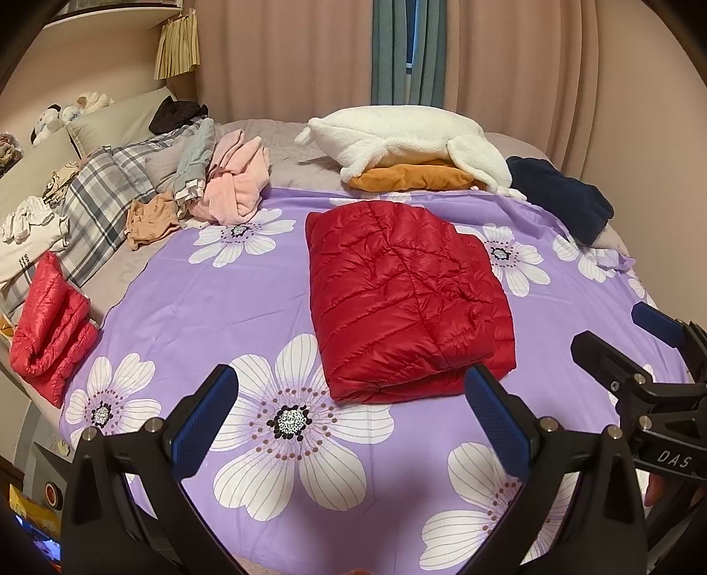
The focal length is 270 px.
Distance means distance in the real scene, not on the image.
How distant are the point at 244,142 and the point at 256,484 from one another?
2.577ft

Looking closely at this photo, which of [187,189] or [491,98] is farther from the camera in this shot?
[491,98]

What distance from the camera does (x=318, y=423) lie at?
28.6cm

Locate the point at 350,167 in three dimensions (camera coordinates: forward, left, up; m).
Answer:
(0.577, 0.008, 0.277)

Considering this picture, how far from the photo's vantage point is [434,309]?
259 millimetres

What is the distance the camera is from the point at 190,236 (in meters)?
0.59

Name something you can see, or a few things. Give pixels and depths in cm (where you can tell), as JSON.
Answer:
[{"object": "red puffer jacket", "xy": [407, 297], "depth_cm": 27.3}, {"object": "orange garment", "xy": [411, 177], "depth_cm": 58.8}, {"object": "white fleece", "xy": [398, 137], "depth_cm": 57.0}, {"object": "purple flowered sheet", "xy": [221, 310], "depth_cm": 41.5}, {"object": "plaid cloth", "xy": [100, 195]}]

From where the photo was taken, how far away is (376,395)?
0.949 ft

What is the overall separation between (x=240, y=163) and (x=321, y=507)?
28.75 inches

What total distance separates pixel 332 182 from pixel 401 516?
68.9cm

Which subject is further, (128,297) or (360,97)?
(360,97)

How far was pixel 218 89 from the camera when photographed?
1.09 metres

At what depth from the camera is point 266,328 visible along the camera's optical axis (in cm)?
39.1

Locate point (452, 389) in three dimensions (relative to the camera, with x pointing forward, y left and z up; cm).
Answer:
(29.1, -11.7, -11.9)

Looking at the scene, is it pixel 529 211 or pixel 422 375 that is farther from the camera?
pixel 529 211

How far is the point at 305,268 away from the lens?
49.6 cm

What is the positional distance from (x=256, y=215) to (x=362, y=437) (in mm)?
583

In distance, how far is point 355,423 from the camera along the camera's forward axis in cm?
28.7
